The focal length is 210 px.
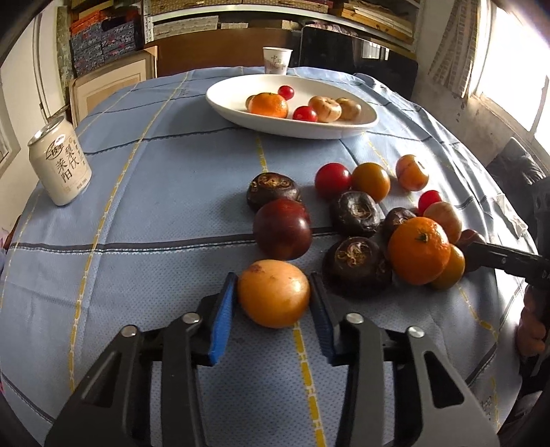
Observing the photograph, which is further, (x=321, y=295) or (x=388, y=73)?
(x=388, y=73)

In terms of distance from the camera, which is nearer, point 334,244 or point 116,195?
point 334,244

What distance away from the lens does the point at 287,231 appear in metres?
0.121

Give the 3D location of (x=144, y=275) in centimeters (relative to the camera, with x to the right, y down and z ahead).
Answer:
(-8.9, 3.4, 12.7)

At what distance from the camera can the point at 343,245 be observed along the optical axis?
0.440ft

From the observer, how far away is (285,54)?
0.392 m

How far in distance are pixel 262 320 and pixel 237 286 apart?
0.024 metres

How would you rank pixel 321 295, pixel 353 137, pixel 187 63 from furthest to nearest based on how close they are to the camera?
pixel 187 63, pixel 353 137, pixel 321 295

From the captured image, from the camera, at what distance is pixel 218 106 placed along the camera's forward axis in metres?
0.211

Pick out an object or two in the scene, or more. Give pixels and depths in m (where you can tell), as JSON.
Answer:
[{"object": "white dish", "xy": [292, 129], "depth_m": 0.203}, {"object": "dark plum", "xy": [283, 230], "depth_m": 0.121}, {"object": "water chestnut", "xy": [272, 190]}, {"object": "yellow-orange fruit", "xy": [274, 292], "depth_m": 0.099}, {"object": "desk", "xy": [154, 214], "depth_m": 0.159}]

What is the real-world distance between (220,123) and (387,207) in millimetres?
231

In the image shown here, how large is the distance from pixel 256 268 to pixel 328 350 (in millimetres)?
56

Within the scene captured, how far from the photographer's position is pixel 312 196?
0.185 meters

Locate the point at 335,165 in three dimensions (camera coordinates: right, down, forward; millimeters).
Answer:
(54, -52, 171)

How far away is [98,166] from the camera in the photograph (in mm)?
196

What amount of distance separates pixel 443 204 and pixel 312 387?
17.8 centimetres

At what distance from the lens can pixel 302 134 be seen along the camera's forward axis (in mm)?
210

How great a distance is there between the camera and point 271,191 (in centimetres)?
15.5
